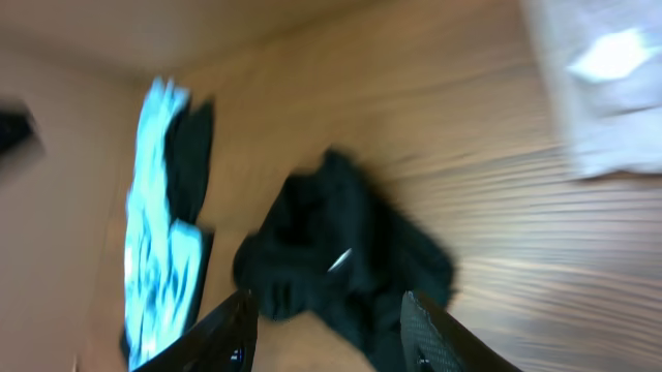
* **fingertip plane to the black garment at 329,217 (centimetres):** 28.3
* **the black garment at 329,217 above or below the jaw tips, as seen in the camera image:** above
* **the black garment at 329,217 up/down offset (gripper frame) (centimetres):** down by 13.5
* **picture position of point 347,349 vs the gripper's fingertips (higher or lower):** lower
